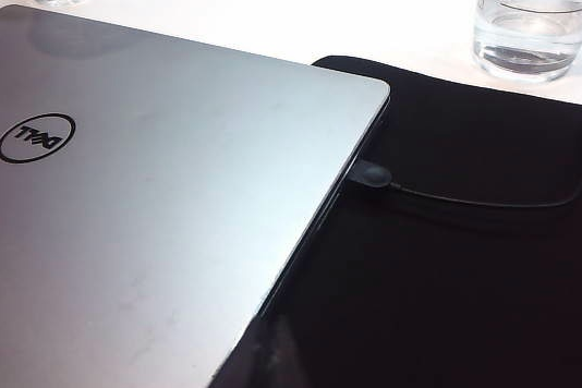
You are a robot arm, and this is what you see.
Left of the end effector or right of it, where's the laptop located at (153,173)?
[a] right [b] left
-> [b]
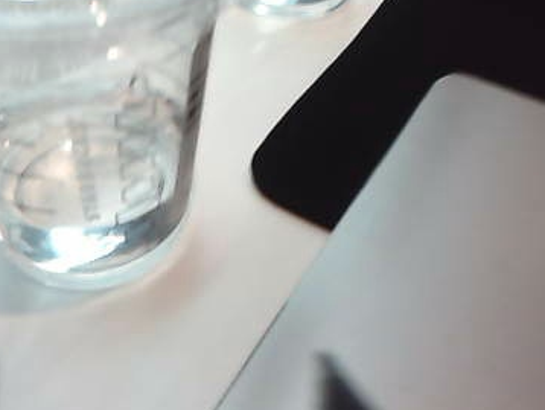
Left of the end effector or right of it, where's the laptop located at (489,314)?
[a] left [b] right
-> [b]
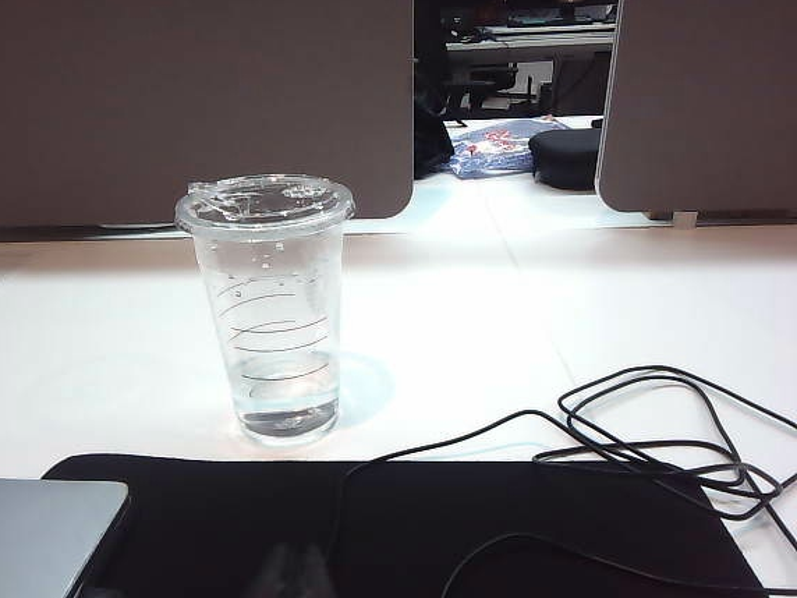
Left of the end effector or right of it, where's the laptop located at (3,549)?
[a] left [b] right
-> [a]
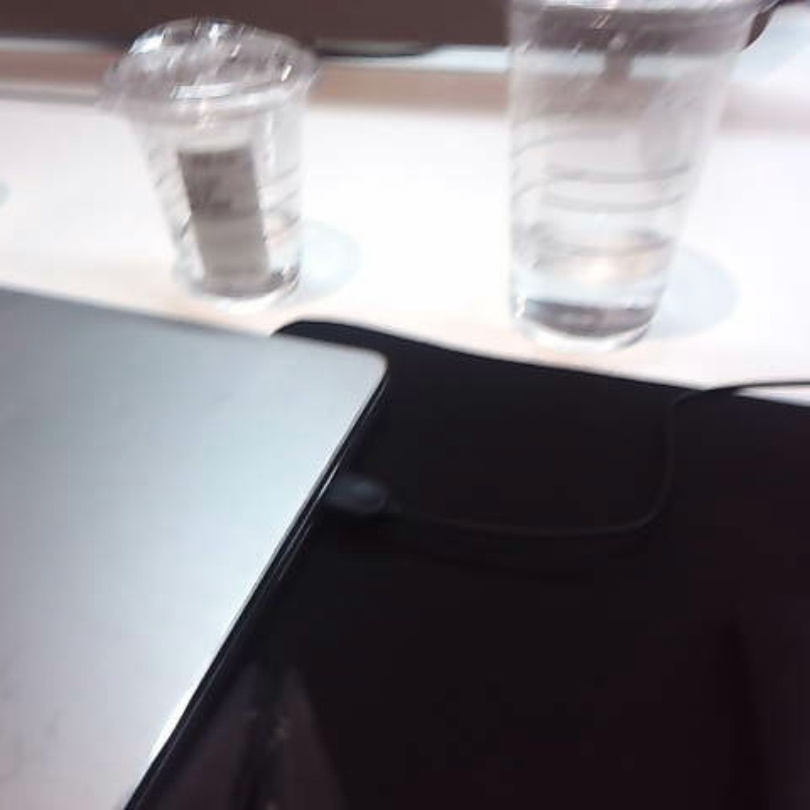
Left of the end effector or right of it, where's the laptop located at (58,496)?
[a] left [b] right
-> [a]
